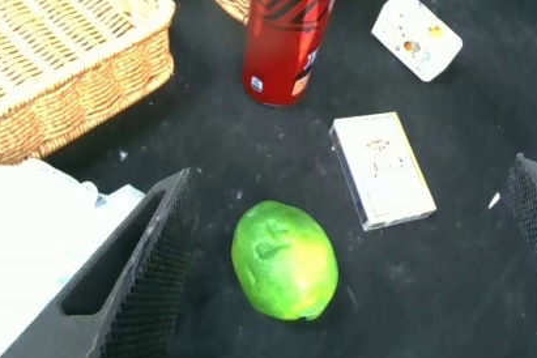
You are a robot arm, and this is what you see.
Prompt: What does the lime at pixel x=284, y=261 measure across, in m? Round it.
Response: 0.07

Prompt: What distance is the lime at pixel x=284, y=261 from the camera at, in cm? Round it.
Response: 25

